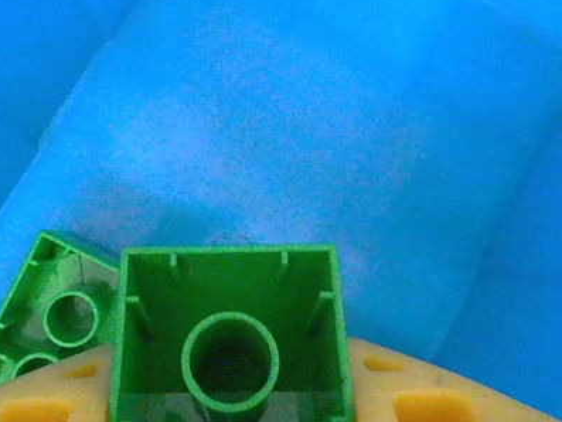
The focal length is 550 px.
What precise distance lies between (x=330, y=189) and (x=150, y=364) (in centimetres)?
8.9

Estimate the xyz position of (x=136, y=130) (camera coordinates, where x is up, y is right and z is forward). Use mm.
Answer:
(23, -42, 155)

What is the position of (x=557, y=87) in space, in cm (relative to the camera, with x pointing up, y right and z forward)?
(3.9, 8.5, 17.6)

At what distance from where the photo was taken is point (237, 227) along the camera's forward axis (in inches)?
6.25

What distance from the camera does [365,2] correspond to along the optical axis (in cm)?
16.8

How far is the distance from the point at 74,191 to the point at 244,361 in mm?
82

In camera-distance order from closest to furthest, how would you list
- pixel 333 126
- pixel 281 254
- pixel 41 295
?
1. pixel 281 254
2. pixel 41 295
3. pixel 333 126

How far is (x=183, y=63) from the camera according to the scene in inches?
6.24

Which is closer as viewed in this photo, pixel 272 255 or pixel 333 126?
pixel 272 255

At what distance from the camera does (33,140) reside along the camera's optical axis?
146 mm

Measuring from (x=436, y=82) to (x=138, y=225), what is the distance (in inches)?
3.91

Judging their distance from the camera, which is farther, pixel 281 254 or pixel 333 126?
pixel 333 126

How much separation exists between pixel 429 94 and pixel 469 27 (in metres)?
0.03

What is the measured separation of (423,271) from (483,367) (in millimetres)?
30

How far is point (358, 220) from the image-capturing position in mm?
165

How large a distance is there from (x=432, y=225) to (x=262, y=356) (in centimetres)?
9.9

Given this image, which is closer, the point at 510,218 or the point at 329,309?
the point at 329,309

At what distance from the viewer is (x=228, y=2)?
6.35 inches

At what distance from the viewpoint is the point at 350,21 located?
168mm

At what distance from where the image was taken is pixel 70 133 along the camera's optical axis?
0.498 ft

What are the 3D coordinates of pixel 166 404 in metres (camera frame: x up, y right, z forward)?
(-0.028, -0.017, 0.082)

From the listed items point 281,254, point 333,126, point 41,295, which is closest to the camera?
point 281,254

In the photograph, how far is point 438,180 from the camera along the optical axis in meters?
0.17
